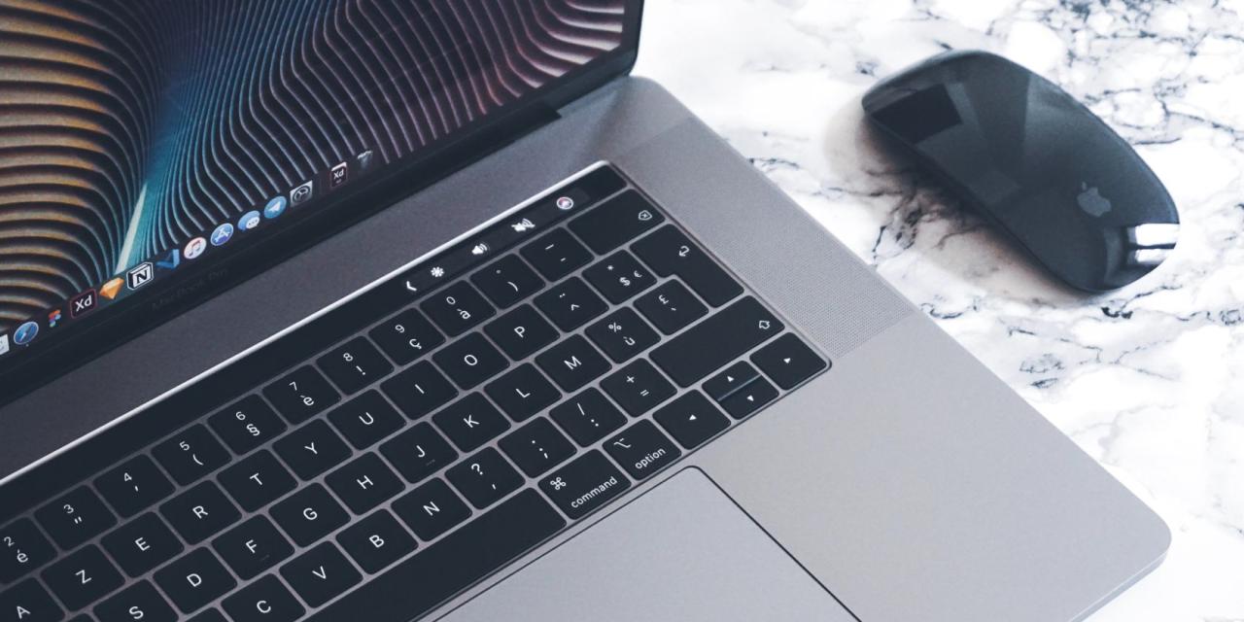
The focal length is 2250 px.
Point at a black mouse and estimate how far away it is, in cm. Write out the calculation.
Location: (1030, 165)
Edges: (896, 74), (1164, 258)
Apparent size = √((1164 − 896)² + (258 − 74)²) = 325 px
Actual size ≈ 10.6 cm
Distance = focal length × actual size ÷ apparent size = 2250 × 10.6 ÷ 325 = 73.4 cm
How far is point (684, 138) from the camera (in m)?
0.730
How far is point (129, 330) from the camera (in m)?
0.671
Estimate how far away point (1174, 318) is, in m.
0.728
